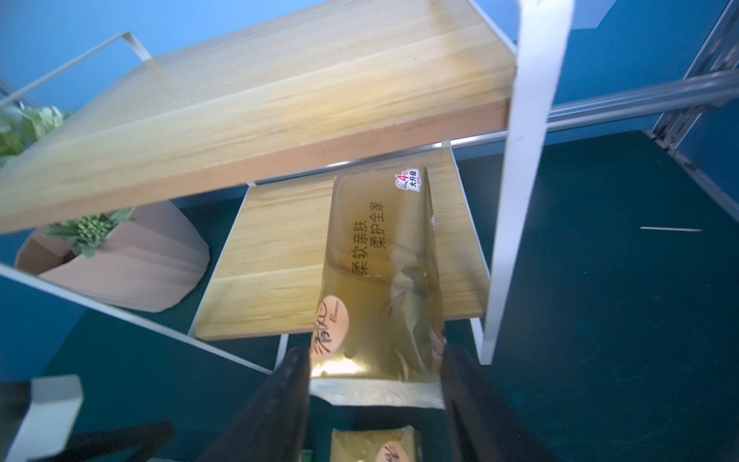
What is the Euclidean distance between the gold pack at (380, 272) and the spot at pixel (445, 227)? Answer: around 13.0 centimeters
Which of the gold pack at (380, 272) and the spot at pixel (284, 230) is at the greater distance from the camera? Answer: the spot at pixel (284, 230)
Please tell me the depth of the spot at pixel (239, 366) as seen from the camera. Answer: around 40.1 centimeters
